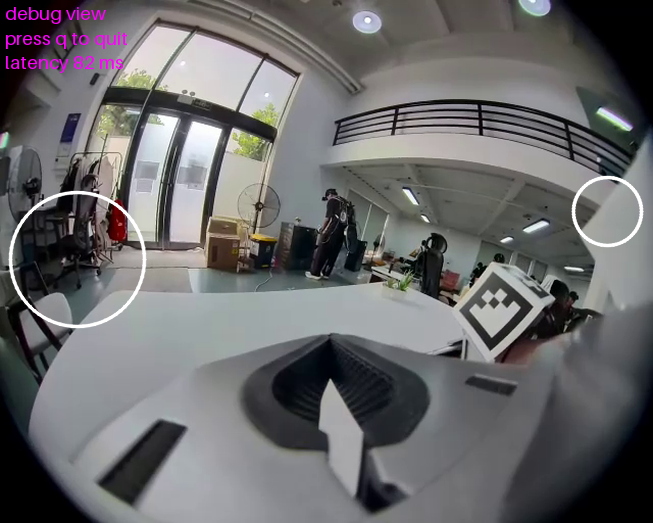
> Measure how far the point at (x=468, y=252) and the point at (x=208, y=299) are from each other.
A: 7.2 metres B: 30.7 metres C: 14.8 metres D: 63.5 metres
A
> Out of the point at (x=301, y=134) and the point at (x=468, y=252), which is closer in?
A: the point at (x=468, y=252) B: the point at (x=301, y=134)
B
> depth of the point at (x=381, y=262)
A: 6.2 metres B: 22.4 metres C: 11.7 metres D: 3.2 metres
A
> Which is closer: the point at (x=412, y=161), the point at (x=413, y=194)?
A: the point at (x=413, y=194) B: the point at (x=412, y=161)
B
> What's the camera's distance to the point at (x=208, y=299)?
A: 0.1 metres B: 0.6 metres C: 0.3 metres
C
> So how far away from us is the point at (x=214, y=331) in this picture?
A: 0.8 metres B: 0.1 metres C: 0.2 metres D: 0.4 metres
C
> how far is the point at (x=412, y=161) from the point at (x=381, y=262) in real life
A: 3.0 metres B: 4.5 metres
B
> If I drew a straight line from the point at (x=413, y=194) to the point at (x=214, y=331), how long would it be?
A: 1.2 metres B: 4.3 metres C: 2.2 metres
B
